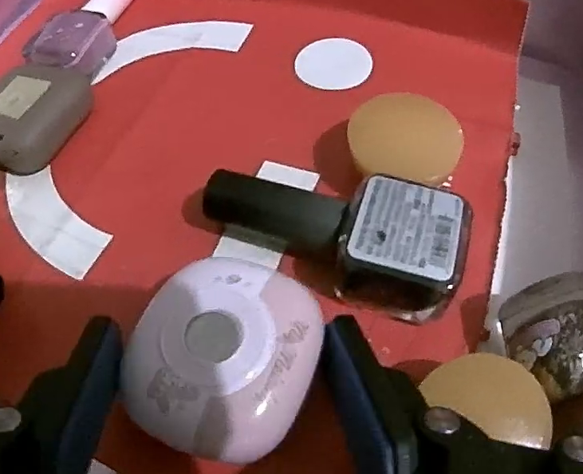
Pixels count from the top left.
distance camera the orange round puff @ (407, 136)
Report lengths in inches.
5.9
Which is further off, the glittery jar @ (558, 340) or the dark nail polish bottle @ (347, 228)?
dark nail polish bottle
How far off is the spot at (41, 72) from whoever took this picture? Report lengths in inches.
6.9
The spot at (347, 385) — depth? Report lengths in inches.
4.0
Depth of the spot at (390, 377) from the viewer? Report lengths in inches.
3.8
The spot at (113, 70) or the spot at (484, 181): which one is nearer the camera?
spot at (484, 181)
